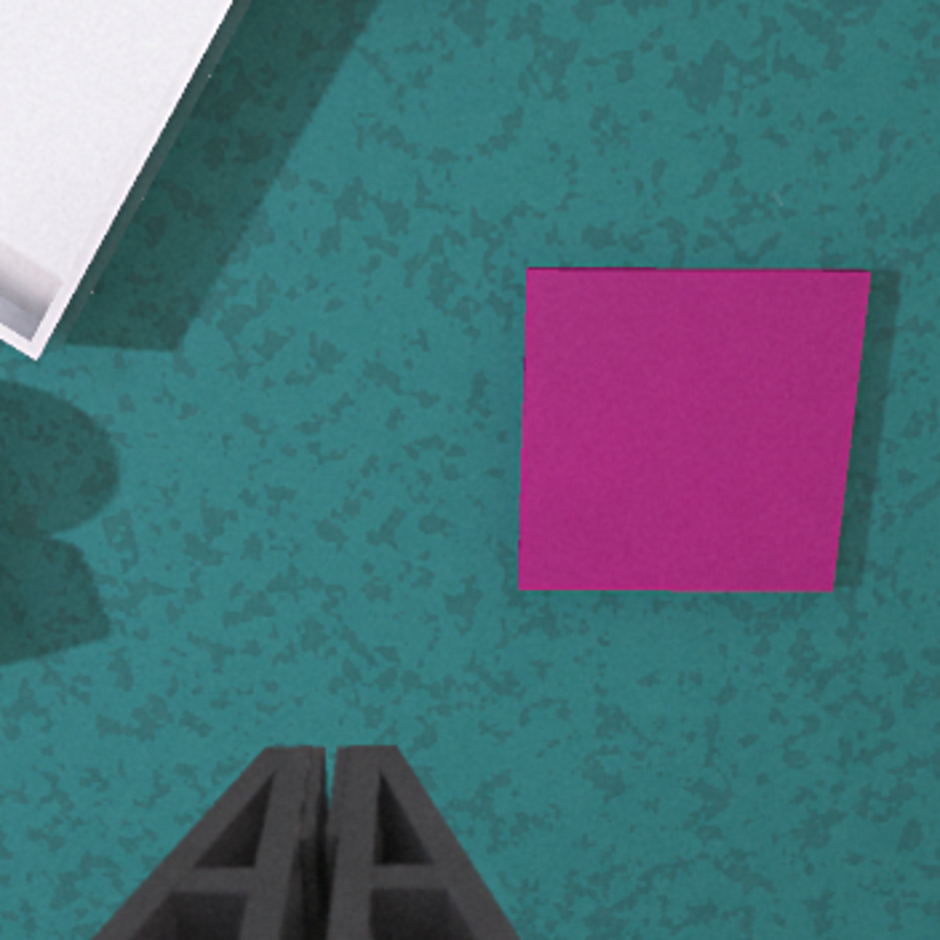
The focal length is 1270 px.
hand lateral shift for the tile at <687, 425>: right 0.076 meters
hand lateral shift for the point at <551, 444>: right 0.042 meters
hand lateral shift for the point at <588, 580>: right 0.053 meters
the tile at <687, 425> axial distance ahead of gripper: 0.200 meters
